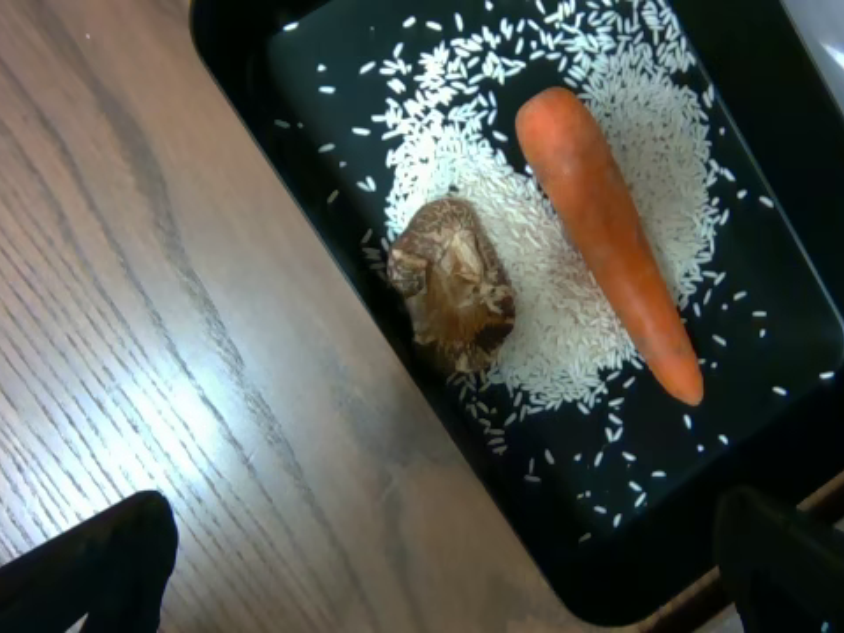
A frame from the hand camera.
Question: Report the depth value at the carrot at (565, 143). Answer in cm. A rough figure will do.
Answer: 21cm

